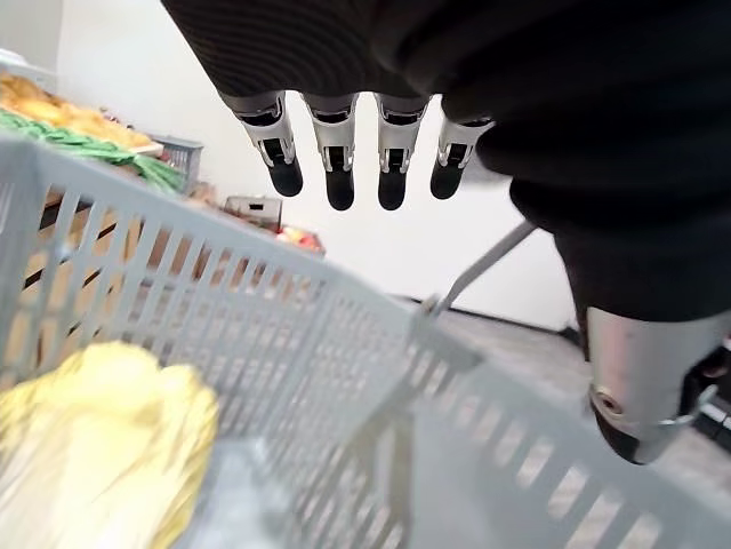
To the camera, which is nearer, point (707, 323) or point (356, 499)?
point (707, 323)

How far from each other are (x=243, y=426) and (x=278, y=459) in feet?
0.155

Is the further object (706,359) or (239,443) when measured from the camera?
(239,443)

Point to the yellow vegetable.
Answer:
[103, 423]

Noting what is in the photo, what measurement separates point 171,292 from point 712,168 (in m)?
0.305

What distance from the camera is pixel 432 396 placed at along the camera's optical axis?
0.751 feet

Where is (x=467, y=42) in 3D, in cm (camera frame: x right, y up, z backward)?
(2.1, 5.6, -8.0)

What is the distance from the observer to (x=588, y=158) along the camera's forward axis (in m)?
0.087

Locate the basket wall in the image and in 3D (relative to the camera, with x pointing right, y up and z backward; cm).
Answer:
[229,310], at (-12.5, -2.2, -29.6)

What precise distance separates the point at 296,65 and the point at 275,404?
0.303 metres

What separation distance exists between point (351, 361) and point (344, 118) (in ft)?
0.638

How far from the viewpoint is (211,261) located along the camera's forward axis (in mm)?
277

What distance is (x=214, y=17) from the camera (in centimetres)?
10.4

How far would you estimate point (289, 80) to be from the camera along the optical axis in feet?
0.431

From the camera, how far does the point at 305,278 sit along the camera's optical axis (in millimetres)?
317

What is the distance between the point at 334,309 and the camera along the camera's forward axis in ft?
1.067

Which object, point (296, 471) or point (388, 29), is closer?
point (388, 29)

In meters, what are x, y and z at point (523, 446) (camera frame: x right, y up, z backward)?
(0.077, -0.083, -0.179)

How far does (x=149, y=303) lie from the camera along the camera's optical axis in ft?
0.872
